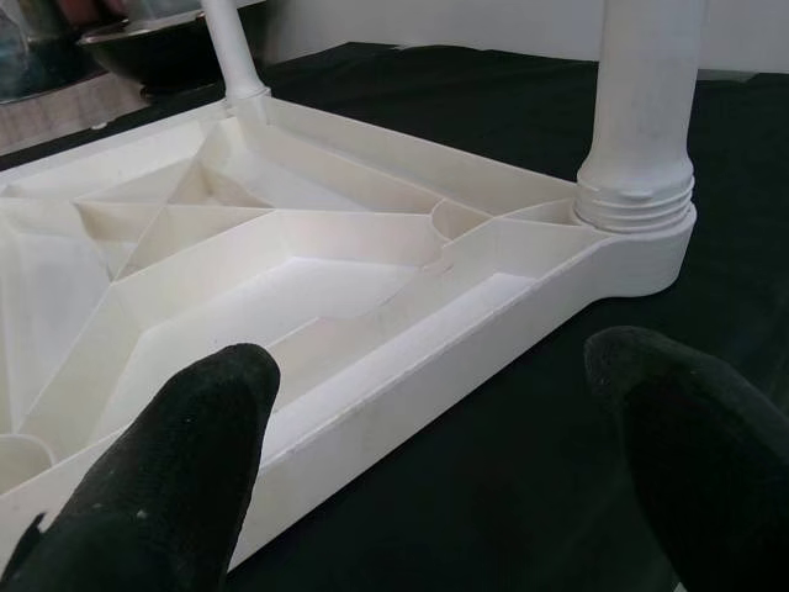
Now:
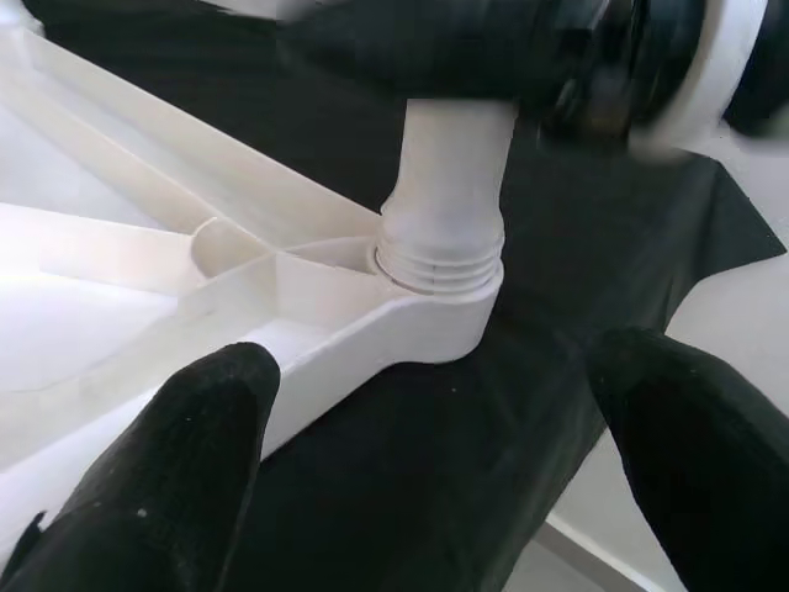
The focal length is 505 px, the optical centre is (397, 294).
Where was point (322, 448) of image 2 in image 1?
[546, 362]
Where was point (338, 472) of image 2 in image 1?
[561, 379]
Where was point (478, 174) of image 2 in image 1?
[667, 121]
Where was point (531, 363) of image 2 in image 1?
[737, 294]
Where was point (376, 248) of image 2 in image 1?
[576, 205]
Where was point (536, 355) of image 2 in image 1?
[742, 288]
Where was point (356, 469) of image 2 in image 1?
[577, 376]
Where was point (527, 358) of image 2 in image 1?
[731, 291]
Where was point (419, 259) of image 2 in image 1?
[617, 204]
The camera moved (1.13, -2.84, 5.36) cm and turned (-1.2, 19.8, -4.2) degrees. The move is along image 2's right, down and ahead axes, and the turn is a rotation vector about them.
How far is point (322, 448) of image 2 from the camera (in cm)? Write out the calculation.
Same point in image 1: (546, 362)
Lens distortion: small
Without the rotation = (546, 362) rotated by (1.2, -19.8, 4.2) degrees = (363, 353)
Shift in y = 353 - 448 = -95 px
Pixels from centre = 353 - 294 = 59 px
Depth = (focal length * move down - pixels from centre * move ahead) / shift = (505 * (-2.84) - 59 * 5.36) / (-95) = (-1434.2 - 316.24) / (-95) = -1750.44 / (-95) = 18.4 cm
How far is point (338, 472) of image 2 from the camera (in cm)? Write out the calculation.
Same point in image 1: (561, 379)
Lens distortion: small
Without the rotation = (561, 379) rotated by (1.2, -19.8, 4.2) degrees = (375, 369)
Shift in y = 369 - 472 = -103 px
Pixels from centre = 369 - 294 = 75 px
Depth = (focal length * move down - pixels from centre * move ahead) / shift = (505 * (-2.84) - 75 * 5.36) / (-103) = (-1434.2 - 402) / (-103) = -1836.2 / (-103) = 17.8 cm
